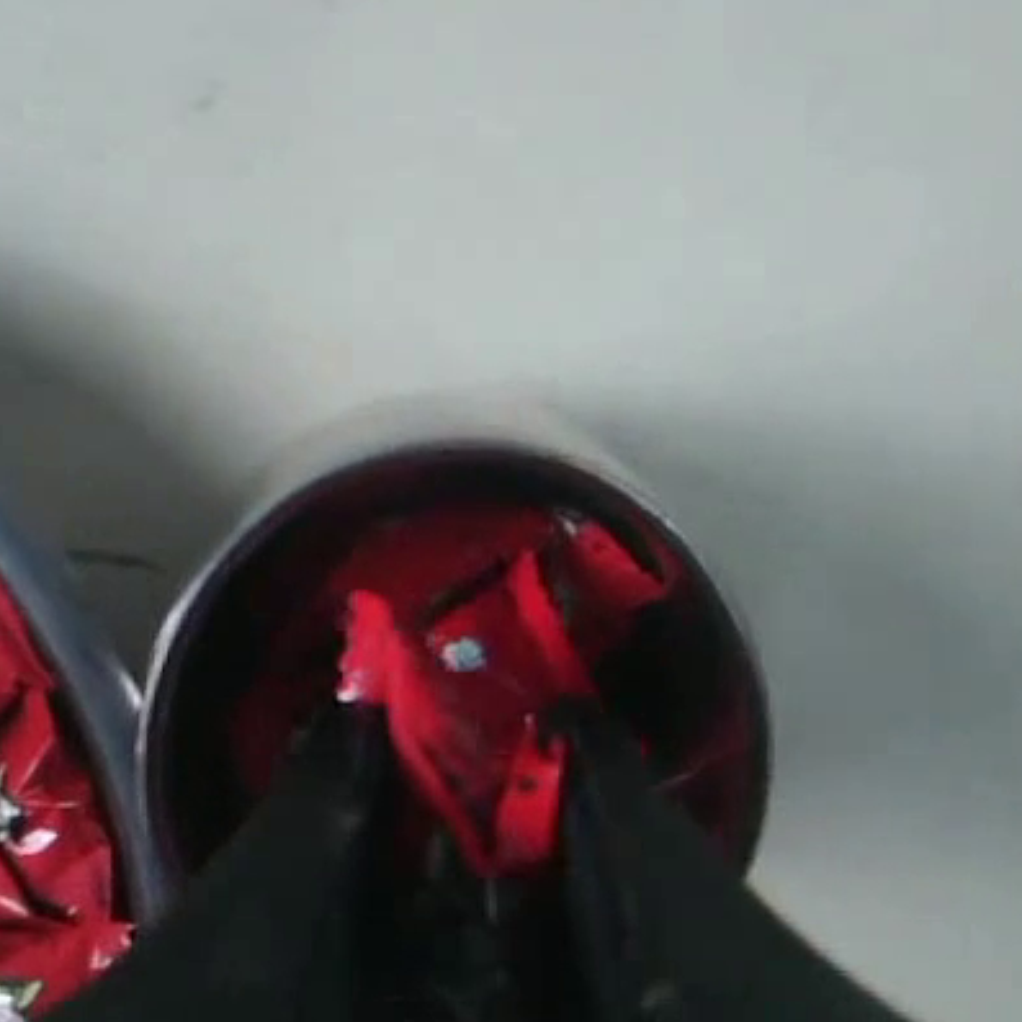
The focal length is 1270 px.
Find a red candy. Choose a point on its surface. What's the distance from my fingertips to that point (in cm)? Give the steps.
Where the fingertips would meet: pixel (466, 790), depth ≈ 12.0 cm
Red candy: pixel (39, 791), depth ≈ 18.7 cm
Forward = object depth - fingertip depth = 18.7 - 12.0 = 6.7 cm
Right of the fingertips ≈ -6.3 cm
Down from the fingertips ≈ 1.7 cm
Distance = √(forward² + right² + down²) = √(6.7² + (-6.3)² + 1.7²) = 9.4 cm
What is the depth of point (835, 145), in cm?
20.9
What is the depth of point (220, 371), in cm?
20.6
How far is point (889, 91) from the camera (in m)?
0.209
